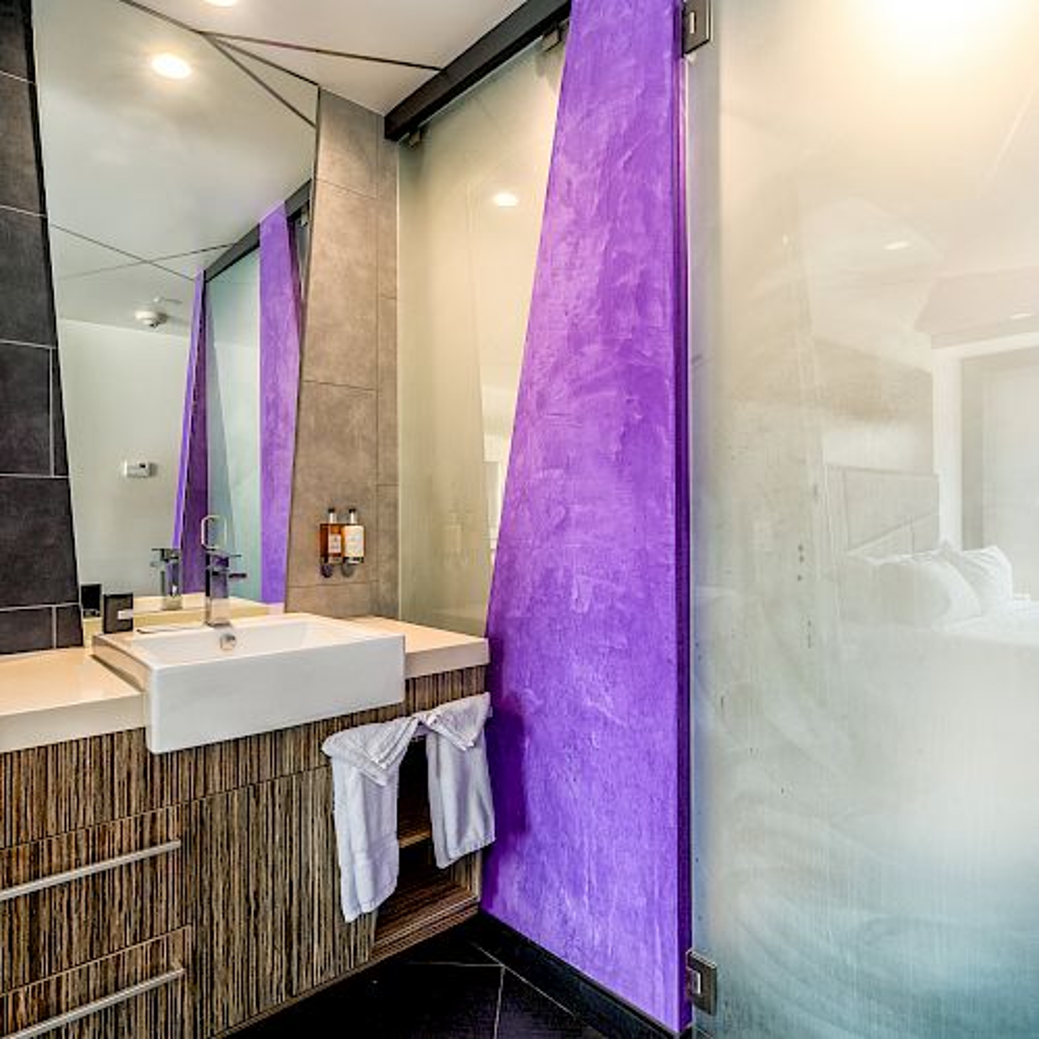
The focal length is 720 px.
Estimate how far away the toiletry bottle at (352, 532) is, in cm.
249.4
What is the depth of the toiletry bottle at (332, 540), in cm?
246.6
